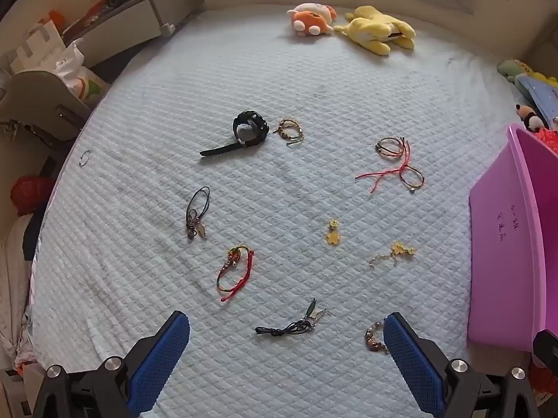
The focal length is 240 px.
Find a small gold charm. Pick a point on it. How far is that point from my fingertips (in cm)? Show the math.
Where the fingertips would meet: at (286, 308), depth ≈ 13.1 cm
Small gold charm: at (333, 237), depth ≈ 36.6 cm
Ahead = object depth − fingertip depth = 36.6 − 13.1 = 23.5 cm
Right of the fingertips ≈ 7.2 cm
Down from the fingertips ≈ -4.8 cm
Distance = √(ahead² + right² + down²) = √(23.5² + 7.2² + (-4.8)²) = 25.0 cm
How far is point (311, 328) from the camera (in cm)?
32.9
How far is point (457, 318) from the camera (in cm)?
31.5
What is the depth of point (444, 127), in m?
0.43
